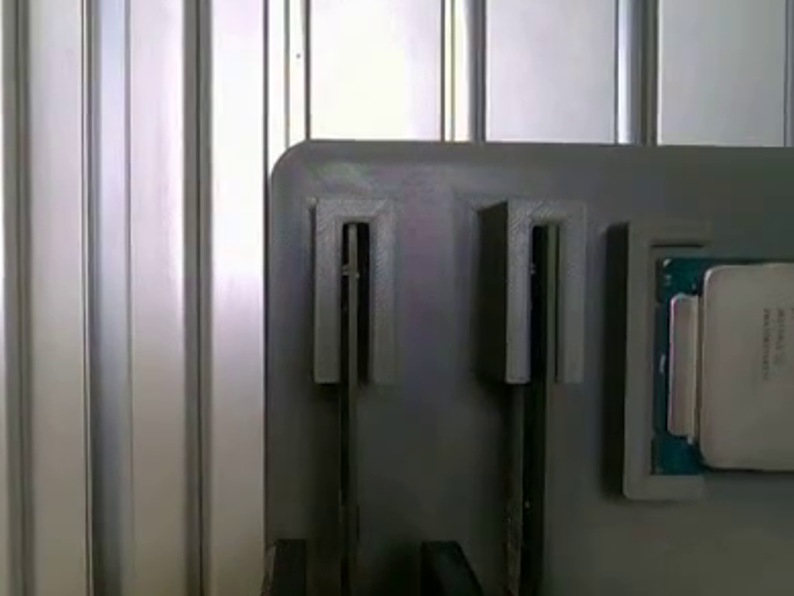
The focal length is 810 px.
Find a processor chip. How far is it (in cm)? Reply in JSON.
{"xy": [784, 366], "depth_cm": 16.2}
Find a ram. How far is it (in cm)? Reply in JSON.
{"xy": [352, 415], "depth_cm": 16.2}
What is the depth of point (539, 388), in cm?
15.3
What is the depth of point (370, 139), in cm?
17.4
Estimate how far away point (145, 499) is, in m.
0.178
